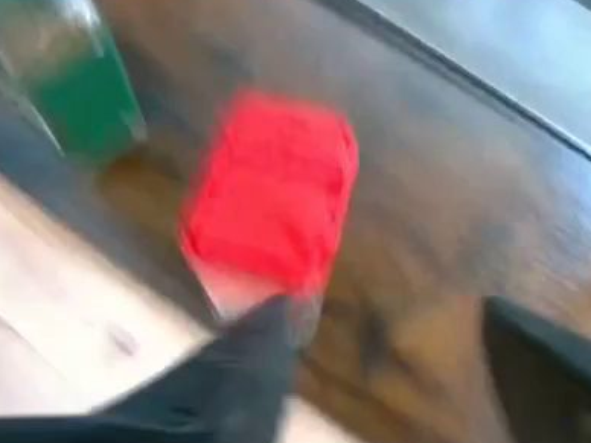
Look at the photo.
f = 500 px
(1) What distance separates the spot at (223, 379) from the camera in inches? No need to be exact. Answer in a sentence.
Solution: The camera is 3 in from the spot at (223, 379).
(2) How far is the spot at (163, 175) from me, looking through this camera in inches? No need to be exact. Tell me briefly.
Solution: 10 in or so.
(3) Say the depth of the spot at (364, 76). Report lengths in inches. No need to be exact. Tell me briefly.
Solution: 12 in, roughly.
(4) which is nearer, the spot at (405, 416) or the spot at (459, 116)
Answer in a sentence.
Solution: That would be the spot at (405, 416).
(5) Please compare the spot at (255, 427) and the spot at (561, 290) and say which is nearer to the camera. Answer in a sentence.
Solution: The spot at (255, 427) is closer.
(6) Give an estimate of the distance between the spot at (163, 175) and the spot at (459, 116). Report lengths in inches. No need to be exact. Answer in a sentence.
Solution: It comes to 7 in.
